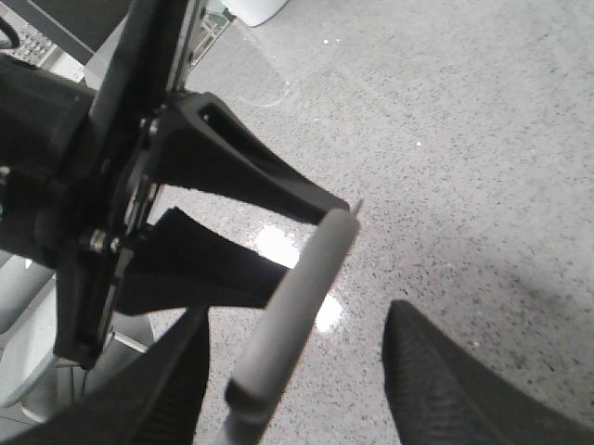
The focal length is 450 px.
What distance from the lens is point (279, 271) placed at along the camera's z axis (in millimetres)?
195

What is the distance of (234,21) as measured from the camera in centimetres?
99.6

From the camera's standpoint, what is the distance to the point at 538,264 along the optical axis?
0.984 ft

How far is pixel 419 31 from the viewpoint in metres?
0.53

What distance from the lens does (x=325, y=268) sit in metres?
0.12

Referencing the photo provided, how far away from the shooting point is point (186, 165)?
0.16 meters

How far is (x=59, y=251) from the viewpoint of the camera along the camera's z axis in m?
0.16

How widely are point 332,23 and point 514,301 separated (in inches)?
20.57

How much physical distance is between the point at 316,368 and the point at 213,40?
0.86 meters

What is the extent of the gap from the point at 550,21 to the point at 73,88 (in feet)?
1.36

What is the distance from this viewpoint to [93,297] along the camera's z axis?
18.1 centimetres

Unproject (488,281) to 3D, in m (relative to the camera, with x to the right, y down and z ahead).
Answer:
(0.130, 0.047, 0.315)

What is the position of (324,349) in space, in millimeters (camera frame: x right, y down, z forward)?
(19, 111, 372)

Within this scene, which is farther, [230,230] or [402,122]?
[230,230]

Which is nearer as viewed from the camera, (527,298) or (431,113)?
(527,298)

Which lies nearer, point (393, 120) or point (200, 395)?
point (200, 395)

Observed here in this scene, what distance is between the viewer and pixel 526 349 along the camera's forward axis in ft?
0.91

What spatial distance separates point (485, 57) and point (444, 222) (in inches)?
7.07

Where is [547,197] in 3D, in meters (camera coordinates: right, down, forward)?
(0.173, -0.011, 0.321)

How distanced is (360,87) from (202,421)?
1.294 ft

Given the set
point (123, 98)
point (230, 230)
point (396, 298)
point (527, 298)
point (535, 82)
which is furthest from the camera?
point (230, 230)

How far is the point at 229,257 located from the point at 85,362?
0.07 meters

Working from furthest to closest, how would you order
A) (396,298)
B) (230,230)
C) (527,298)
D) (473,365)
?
(230,230)
(396,298)
(527,298)
(473,365)
